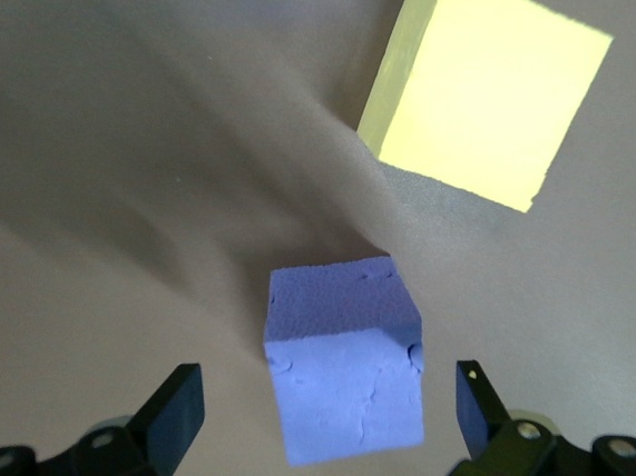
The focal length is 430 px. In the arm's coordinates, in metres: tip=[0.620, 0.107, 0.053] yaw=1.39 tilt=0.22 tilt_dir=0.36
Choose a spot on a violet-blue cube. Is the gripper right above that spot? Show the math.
Violet-blue cube: at (346, 359)
Where the gripper would land: (330, 367)
Error right in the picture: about 0.007 m
Error up in the picture: about 0.003 m
Picture right, in the arm's axes = (cos(yaw), sin(yaw)) = (cos(1.39), sin(1.39)) = (0.180, 0.984)
Picture up, in the arm's axes = (-sin(yaw), cos(yaw)) = (-0.984, 0.180)
Move = error right * picture right + error up * picture up = 0.007 * (0.180, 0.984) + 0.003 * (-0.984, 0.180) = (-0.002, 0.007) m
New position = tip + move = (0.620, 0.107) + (-0.002, 0.007) = (0.618, 0.114) m
Length of the move = sqrt((-0.002)^2 + 0.007^2) = 0.007 m
Lined up (within 0.02 m)? 0.007 < 0.02, so yes
